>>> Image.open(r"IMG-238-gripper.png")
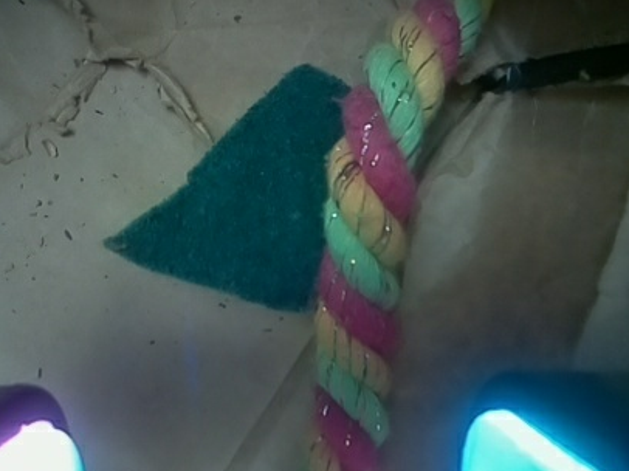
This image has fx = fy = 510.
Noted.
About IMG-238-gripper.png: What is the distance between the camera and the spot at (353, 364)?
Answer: Approximately 107 mm
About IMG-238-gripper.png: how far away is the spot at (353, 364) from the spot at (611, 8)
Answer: Approximately 91 mm
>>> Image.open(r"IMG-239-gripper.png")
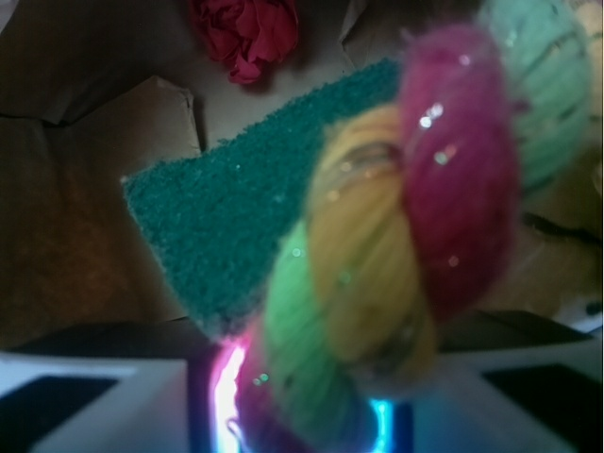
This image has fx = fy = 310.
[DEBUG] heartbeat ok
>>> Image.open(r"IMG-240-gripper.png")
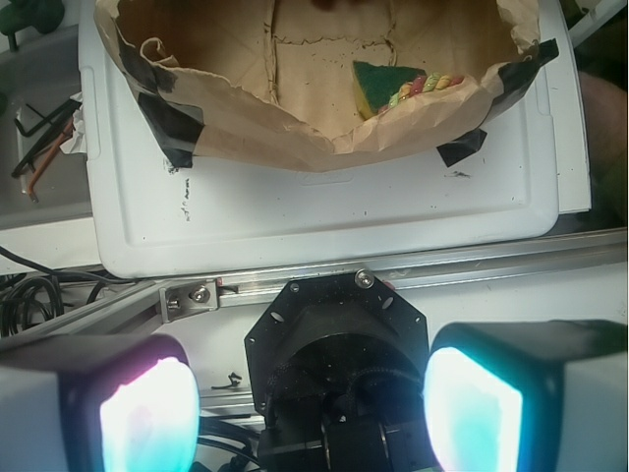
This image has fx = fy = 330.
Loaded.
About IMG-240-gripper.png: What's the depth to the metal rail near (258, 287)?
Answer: Approximately 289 mm
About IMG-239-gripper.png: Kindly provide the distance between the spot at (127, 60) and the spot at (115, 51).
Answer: Approximately 9 mm
